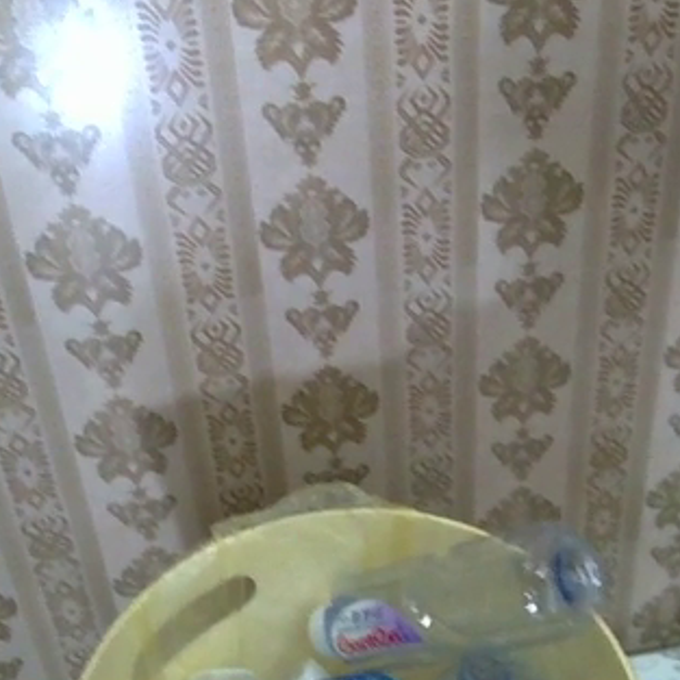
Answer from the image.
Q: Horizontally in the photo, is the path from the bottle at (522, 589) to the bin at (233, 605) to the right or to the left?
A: left
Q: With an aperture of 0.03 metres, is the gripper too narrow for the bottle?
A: yes
